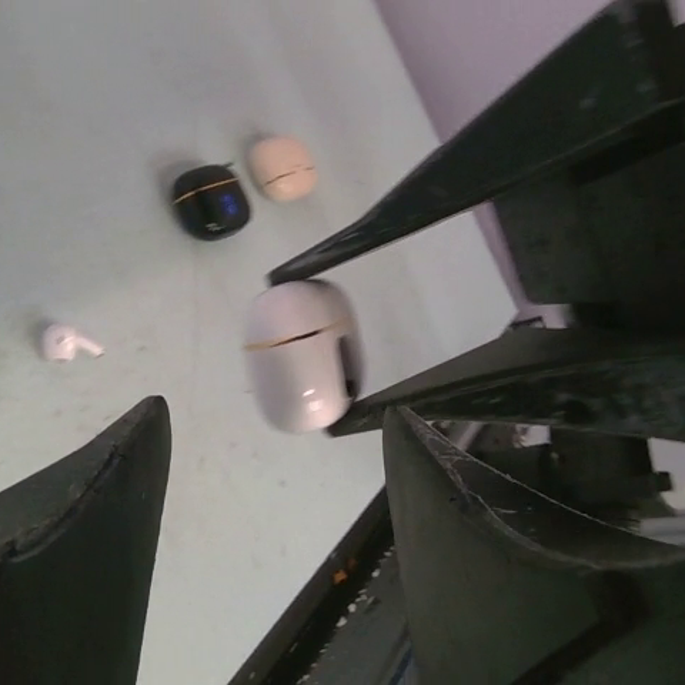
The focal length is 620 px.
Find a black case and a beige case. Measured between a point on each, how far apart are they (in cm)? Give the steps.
Black case: at (210, 201), depth ≈ 36.4 cm
Beige case: at (283, 166), depth ≈ 42.6 cm
Difference across the image ≈ 5.8 cm
Depth difference = 42.6 − 36.4 = 6.2 cm
Distance = √(difference across the image² + depth difference²) = √(5.8² + 6.2²) = 8.5 cm
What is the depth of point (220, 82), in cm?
43.8
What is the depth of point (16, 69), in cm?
31.7
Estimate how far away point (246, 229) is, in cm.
41.3
